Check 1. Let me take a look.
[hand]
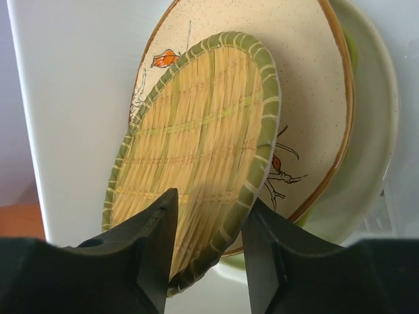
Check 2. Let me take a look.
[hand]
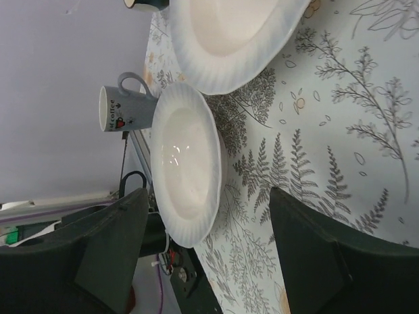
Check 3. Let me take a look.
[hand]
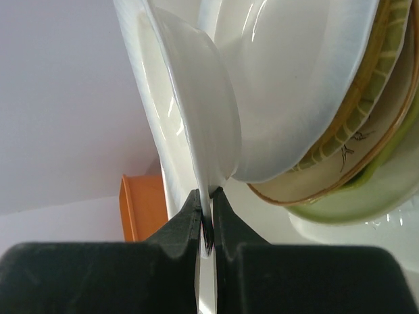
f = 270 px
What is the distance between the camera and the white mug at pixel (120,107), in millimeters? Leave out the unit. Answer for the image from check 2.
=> 386
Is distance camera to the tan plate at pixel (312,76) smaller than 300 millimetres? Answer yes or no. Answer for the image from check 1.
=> yes
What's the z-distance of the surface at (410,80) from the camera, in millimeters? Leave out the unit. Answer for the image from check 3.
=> 125
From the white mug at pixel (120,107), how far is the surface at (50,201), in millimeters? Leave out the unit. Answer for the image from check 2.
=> 419
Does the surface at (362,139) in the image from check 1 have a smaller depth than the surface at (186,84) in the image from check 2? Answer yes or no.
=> yes
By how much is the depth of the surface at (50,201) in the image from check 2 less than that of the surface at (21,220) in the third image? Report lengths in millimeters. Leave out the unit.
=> 287
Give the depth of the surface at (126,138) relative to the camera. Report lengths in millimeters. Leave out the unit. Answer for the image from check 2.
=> 644
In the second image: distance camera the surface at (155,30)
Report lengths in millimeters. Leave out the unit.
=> 450
